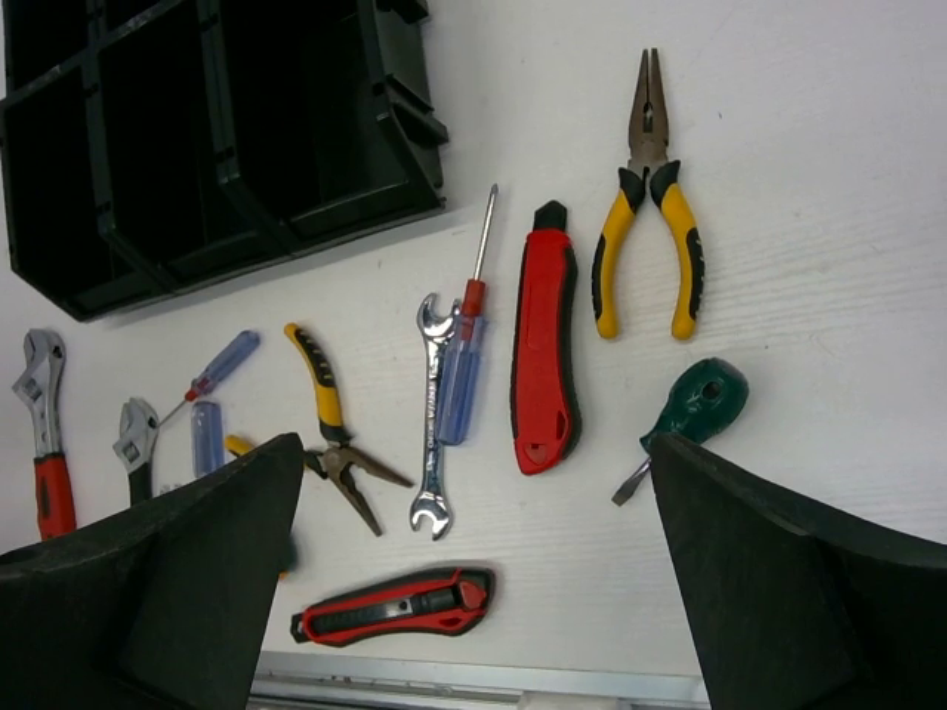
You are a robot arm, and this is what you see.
From the camera's view, does putting your hand on the right side of the blue-handled screwdriver seen at (462,361) and pushing move the blue-handled screwdriver seen at (462,361) toward the level screwdriver seen at (244,343)? -> yes
If I put my fingers on the left side of the level screwdriver seen at (244,343), from the camera's view, are they between the level screwdriver seen at (244,343) and the blue-handled screwdriver seen at (462,361)? -> no
